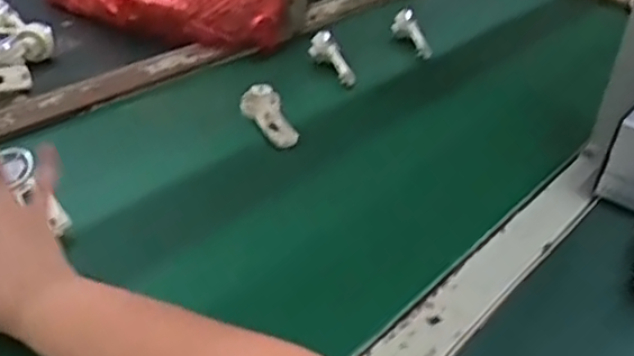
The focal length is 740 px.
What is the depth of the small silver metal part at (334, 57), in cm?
90.6
